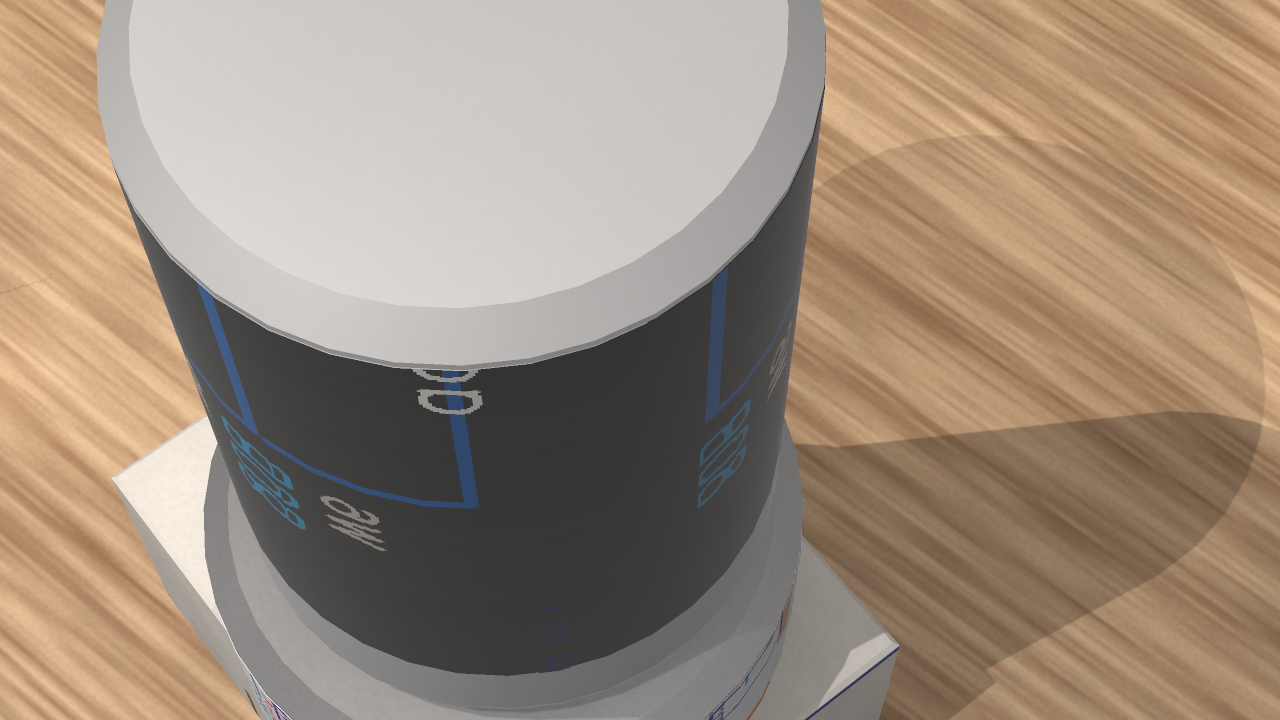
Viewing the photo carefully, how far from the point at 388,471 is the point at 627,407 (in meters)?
0.027

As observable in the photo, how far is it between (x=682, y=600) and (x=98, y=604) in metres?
0.156

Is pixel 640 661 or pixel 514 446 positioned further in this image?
pixel 640 661

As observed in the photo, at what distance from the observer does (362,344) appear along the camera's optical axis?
0.227 metres

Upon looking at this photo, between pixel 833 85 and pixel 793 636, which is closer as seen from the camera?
pixel 793 636

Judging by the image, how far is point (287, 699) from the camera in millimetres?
326

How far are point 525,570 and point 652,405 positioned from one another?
0.037m

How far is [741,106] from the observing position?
0.235 m

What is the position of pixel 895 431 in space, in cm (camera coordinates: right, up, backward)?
(4.7, -1.3, -43.8)

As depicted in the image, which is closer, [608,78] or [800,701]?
[608,78]

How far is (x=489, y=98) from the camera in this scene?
0.772ft

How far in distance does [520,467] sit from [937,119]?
238 mm

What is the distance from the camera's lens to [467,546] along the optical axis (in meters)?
0.267

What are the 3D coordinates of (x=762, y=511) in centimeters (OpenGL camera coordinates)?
(1.6, -2.0, -31.6)

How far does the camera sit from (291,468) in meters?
0.263

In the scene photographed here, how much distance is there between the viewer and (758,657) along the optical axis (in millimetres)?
331

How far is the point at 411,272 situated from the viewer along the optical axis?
0.227 m

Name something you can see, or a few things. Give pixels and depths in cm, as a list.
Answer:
- can [482,307]: 22.5 cm
